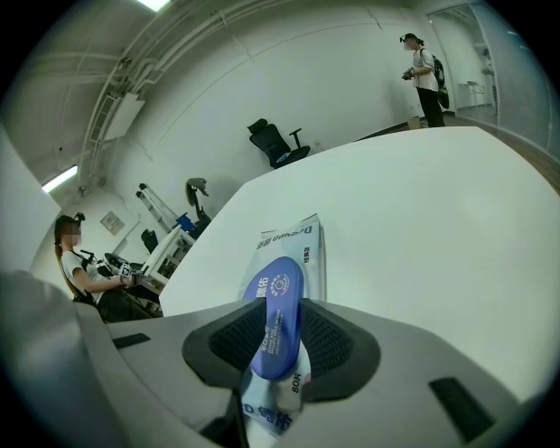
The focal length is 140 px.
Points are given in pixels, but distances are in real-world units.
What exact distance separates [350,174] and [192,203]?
7.654 feet

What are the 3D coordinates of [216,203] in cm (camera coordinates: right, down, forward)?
(-130.5, -42.3, 265.1)

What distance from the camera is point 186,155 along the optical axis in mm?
2052

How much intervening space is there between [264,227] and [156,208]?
335.1 centimetres

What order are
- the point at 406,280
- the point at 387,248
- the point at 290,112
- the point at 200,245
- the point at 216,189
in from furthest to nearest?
the point at 216,189 > the point at 290,112 > the point at 200,245 > the point at 387,248 > the point at 406,280

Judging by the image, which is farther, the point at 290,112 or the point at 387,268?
the point at 290,112

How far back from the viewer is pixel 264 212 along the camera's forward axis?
34.2 cm

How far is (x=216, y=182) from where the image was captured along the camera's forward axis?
2.411 meters

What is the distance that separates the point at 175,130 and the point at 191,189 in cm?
115.7

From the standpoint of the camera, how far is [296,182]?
380 millimetres

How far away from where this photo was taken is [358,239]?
15.7cm

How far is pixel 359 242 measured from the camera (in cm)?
15.4

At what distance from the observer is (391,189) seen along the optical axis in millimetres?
182

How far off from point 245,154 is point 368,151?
2275 millimetres

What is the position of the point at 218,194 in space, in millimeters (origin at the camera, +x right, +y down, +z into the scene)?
(-1220, -585, 2546)

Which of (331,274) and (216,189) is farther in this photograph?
(216,189)

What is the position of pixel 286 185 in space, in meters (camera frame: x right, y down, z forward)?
(0.020, -0.114, 0.398)

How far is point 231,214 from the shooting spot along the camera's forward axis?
45.5cm

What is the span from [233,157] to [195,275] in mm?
2357

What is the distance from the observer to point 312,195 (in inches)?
11.26

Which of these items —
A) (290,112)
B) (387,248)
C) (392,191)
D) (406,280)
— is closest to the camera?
(406,280)

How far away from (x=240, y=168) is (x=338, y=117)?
6.197ft
